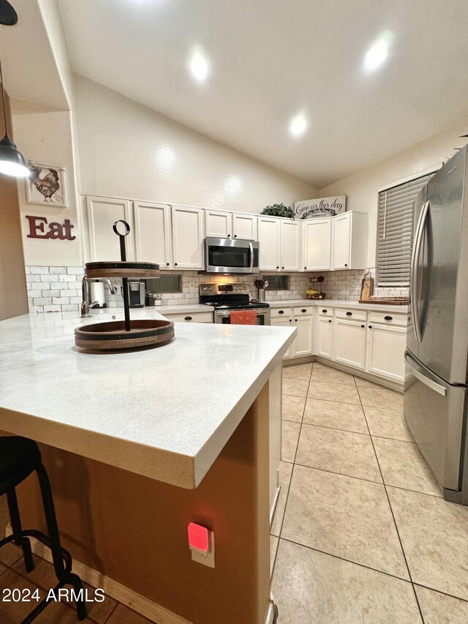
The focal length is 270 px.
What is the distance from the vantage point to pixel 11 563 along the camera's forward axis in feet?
3.86

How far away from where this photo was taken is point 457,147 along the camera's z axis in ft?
9.00

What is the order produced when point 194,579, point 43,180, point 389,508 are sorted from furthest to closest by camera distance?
point 43,180
point 389,508
point 194,579

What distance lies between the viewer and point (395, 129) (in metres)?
2.92

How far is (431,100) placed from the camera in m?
2.48

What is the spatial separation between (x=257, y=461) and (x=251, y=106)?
11.2 ft

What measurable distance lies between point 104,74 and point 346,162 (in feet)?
10.3

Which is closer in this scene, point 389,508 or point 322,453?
point 389,508

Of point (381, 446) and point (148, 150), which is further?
point (148, 150)

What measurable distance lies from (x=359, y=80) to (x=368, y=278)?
2278 mm

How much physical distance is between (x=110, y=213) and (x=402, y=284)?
3638mm

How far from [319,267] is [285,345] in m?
3.47

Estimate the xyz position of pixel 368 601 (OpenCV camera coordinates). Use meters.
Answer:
(0.51, 1.10, 1.01)

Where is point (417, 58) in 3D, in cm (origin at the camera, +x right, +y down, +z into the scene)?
(143, -198, 208)

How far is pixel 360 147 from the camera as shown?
333cm

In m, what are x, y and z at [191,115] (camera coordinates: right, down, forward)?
(-0.53, -2.44, 3.31)

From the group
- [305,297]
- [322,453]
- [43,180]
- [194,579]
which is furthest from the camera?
[305,297]

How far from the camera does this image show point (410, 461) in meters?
1.80

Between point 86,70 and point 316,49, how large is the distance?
2425 mm

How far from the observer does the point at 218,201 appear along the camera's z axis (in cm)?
391

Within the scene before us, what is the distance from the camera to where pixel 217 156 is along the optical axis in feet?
12.6

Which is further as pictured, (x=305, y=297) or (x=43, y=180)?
(x=305, y=297)

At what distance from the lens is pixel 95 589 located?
1066 mm
